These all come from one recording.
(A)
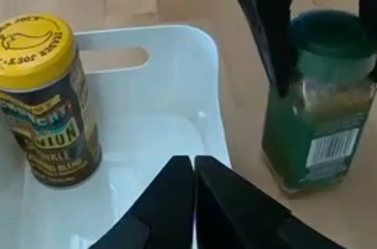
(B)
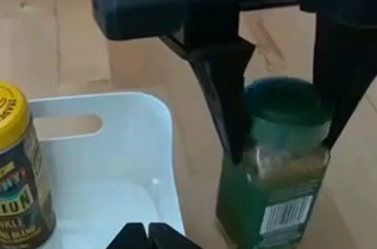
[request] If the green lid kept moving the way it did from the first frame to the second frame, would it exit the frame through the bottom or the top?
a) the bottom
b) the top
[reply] a
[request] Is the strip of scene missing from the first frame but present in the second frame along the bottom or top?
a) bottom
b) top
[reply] b
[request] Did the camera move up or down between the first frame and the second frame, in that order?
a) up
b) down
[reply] a
